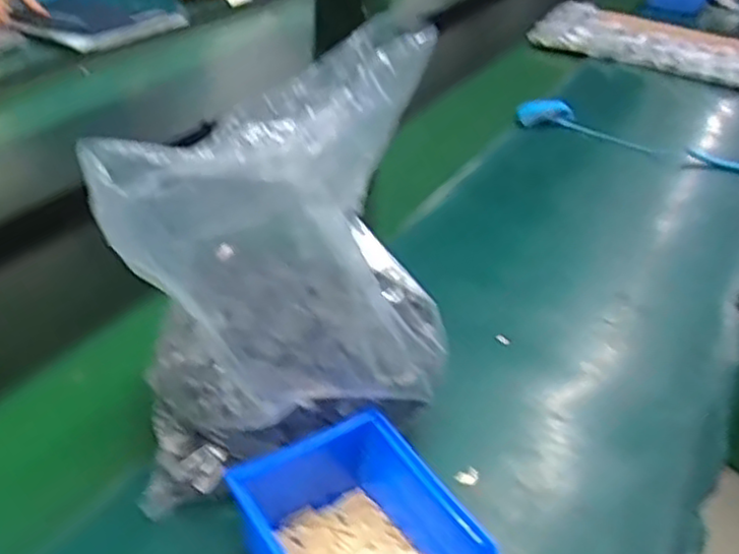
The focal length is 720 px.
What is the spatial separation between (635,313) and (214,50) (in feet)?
4.24

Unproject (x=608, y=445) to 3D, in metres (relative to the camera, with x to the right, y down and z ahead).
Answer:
(0.185, 0.130, 0.554)

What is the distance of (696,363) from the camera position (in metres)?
0.65

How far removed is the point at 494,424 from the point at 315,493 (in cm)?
15.8

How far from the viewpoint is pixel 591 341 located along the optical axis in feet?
2.13

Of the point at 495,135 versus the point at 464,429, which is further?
the point at 495,135

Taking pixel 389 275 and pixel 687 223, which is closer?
pixel 389 275

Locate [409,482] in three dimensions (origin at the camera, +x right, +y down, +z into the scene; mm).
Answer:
(24, 126, 440)

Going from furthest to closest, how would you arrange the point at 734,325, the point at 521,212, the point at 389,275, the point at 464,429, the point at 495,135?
the point at 495,135
the point at 521,212
the point at 734,325
the point at 464,429
the point at 389,275

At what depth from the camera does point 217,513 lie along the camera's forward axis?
18.13 inches

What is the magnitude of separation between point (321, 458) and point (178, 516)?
0.10 metres

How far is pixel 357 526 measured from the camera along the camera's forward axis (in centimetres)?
46.4

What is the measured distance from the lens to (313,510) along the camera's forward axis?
47.1 cm

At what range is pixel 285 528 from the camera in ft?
1.51

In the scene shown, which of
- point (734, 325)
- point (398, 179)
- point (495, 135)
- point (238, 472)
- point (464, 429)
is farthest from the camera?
point (398, 179)

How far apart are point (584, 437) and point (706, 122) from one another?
2.497 ft

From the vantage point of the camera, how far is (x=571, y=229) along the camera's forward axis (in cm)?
85.0

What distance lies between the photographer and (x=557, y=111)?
1.01 metres

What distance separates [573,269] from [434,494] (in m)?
0.41

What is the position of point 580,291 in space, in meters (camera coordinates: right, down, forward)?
(0.213, 0.014, 0.725)

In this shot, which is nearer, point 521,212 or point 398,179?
point 521,212

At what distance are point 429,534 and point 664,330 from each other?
355 millimetres

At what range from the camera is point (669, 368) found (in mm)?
629
